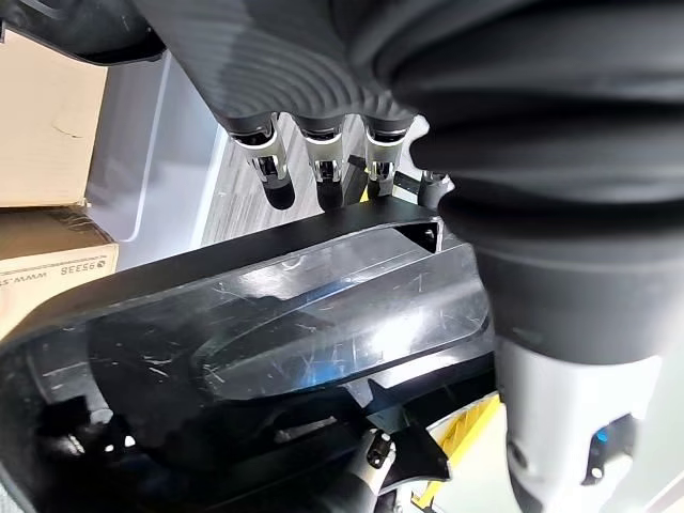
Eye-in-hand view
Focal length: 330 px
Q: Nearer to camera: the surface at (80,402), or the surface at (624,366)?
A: The surface at (624,366).
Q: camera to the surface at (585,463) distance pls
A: 8.4 cm.
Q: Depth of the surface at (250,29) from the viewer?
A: 6.5 cm.
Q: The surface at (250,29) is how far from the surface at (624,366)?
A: 9.4 cm.
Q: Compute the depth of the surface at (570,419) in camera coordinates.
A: 7.2 cm.
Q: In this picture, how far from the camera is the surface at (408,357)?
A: 26.7 cm.
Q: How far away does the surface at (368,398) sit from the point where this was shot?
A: 27.1 cm.
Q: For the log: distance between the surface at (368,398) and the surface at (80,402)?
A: 18.7 cm.
